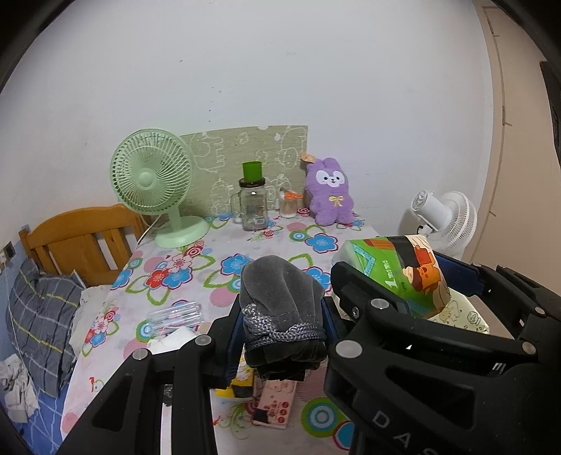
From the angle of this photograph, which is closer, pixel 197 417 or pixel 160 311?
pixel 197 417

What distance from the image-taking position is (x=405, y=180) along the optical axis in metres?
0.749

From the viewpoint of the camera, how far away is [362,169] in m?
0.706

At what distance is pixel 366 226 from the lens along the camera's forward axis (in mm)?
615

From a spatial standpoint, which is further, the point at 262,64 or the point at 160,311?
the point at 262,64

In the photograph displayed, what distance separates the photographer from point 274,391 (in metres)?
0.229

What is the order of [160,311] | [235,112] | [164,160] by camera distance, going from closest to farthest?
[160,311] → [164,160] → [235,112]

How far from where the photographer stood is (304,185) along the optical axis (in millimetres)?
660

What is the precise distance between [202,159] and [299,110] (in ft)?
1.113

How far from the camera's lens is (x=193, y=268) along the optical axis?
0.465 metres

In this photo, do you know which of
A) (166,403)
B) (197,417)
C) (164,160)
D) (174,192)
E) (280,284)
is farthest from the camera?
(174,192)

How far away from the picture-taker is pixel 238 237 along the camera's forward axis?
0.575 meters

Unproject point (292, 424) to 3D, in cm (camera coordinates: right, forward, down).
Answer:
(1.2, 19.4, 21.9)

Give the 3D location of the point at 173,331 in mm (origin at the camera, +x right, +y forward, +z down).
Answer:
(-181, 305, 144)

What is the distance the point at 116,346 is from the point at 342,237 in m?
0.577

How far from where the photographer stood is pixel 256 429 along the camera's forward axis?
0.189 meters

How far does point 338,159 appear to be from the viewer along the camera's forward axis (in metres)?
0.676

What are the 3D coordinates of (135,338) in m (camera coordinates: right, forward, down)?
(-0.259, 0.290, 0.165)

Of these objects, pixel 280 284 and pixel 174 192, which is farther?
pixel 174 192

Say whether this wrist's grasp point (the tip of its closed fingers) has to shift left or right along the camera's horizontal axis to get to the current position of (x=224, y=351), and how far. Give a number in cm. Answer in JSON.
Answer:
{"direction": "left", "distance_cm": 2.1}

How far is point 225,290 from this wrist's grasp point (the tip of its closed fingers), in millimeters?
301

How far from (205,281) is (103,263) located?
66.7 cm

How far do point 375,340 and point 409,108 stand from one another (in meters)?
0.881

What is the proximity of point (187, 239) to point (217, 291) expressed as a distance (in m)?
0.229

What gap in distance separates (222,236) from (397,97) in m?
0.778

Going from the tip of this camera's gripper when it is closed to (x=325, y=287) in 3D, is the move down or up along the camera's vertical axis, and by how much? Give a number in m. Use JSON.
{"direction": "down", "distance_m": 0.047}

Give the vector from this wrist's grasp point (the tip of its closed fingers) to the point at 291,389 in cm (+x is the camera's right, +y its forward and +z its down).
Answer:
(1.1, 10.1, 15.1)
